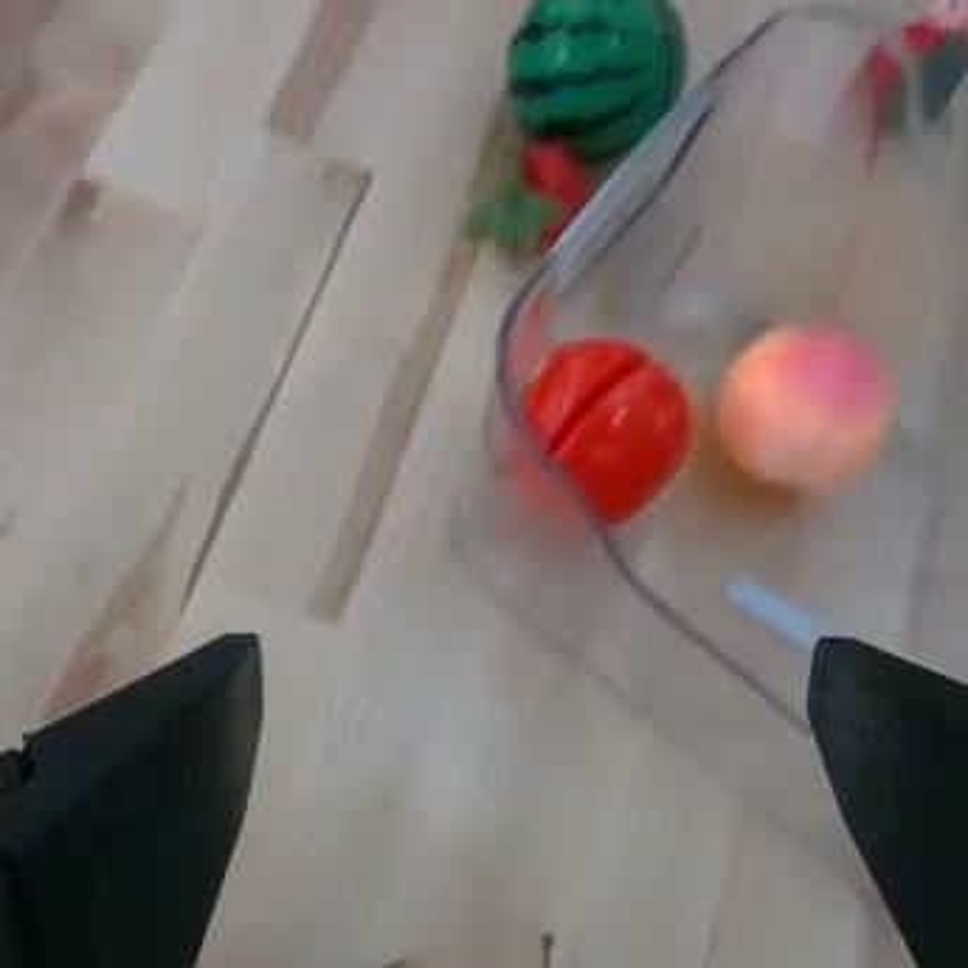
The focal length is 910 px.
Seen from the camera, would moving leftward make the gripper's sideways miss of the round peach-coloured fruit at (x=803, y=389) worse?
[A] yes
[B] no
[A] yes
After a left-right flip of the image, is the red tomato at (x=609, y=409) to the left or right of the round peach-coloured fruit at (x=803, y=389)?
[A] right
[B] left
[A] right
